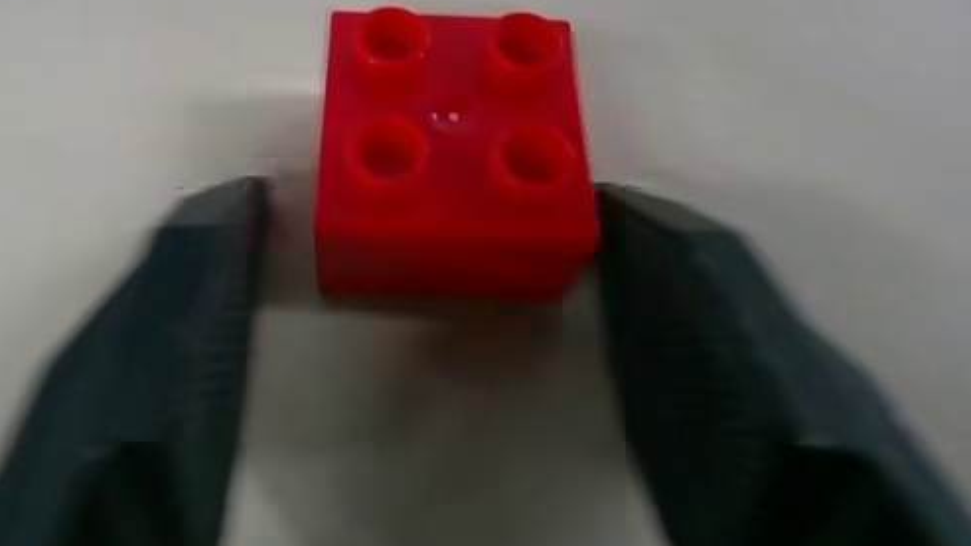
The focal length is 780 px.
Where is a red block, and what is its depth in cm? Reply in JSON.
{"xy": [458, 154], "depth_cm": 8.7}
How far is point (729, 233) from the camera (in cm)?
7.9
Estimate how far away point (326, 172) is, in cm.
8.9
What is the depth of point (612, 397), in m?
0.093
